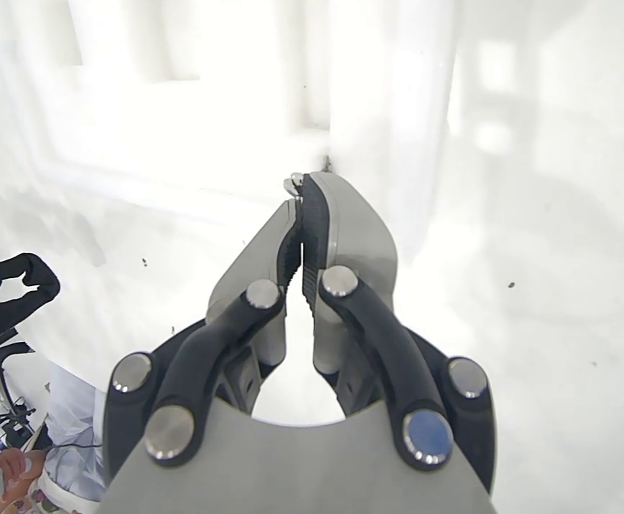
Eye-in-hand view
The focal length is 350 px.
### Going by depth from the camera, is point (195, 401) the nearer one relative to point (276, 267)? Answer yes or no.
yes

### whether point (375, 150) is farther from the viewer than point (40, 282)
Answer yes or no.
no

### Which has more distance from the camera: point (442, 268) or point (14, 436)? Answer in a sentence.
Point (14, 436) is the more distant one.

### dist point (442, 268) to point (510, 232)? (Unit: cm) Round it. Tell me briefly.
About 4 cm apart.

